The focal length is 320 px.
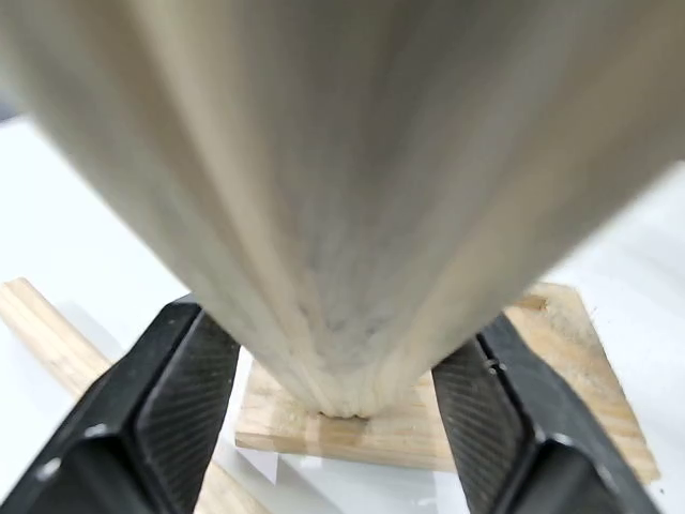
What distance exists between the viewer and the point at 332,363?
0.073 meters

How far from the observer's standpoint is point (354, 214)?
0.041m

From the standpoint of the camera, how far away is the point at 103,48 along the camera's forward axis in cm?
2.9

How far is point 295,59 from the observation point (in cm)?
2.8

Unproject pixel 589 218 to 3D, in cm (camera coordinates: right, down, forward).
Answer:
(3.1, -0.7, 4.1)

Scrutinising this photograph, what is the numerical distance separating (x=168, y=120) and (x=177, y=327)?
4.4 centimetres

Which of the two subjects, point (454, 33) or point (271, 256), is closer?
point (454, 33)

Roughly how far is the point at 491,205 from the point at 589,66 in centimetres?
1.6

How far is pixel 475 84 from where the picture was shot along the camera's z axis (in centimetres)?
3.1

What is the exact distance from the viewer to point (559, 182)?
0.037 meters

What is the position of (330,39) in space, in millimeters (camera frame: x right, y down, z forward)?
(-1, -20, 27)

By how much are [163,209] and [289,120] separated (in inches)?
0.87

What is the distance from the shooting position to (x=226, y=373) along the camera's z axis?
7.5cm

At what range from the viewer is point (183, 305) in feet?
0.230

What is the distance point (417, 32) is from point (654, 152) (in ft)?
0.091

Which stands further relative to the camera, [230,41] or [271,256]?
[271,256]

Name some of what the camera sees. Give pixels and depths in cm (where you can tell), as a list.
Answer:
- white counter (64,214)
- seat board (567,375)
- wooden leg (353,193): 3.9 cm

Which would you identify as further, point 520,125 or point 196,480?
point 196,480
